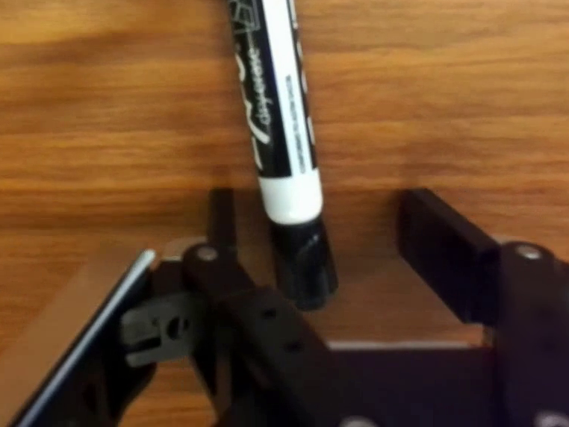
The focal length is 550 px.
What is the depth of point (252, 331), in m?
0.091
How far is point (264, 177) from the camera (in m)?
0.161
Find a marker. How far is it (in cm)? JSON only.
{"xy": [271, 57], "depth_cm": 15.1}
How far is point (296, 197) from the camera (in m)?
0.160
